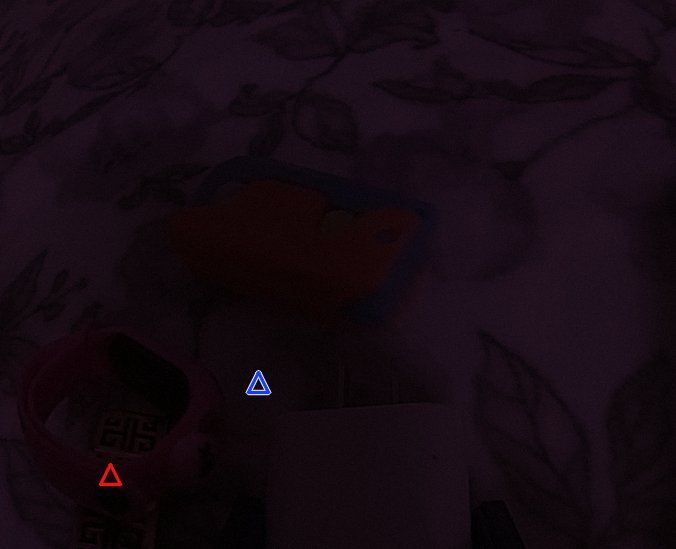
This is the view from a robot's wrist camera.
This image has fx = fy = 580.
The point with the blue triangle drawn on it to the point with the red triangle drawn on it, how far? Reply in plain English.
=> It comes to 2.1 in.
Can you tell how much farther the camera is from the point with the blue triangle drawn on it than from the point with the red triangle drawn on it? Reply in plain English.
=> About 1.7 in further away.
